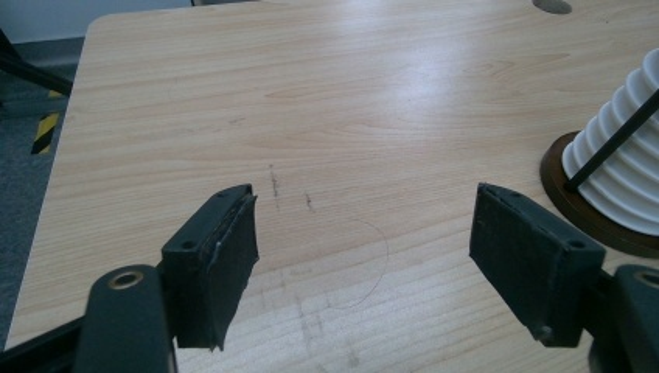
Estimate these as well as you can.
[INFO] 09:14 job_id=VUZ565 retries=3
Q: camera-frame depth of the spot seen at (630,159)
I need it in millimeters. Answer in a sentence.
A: In this image, the depth of the spot seen at (630,159) is roughly 192 millimeters.
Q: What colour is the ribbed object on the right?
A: The ribbed object is white.
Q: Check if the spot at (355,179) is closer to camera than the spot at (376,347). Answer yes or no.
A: no
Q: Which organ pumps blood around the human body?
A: The heart
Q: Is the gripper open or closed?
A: It is open.
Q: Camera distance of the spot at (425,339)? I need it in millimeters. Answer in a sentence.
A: Looking through the camera, the spot at (425,339) is about 178 millimeters away.
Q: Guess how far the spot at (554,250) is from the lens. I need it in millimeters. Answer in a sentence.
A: The camera sees the spot at (554,250) at a depth of 71 millimeters.
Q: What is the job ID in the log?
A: The job ID is VUZ565.
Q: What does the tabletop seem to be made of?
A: The tabletop seems to be made of wood or a wood-effect laminate.
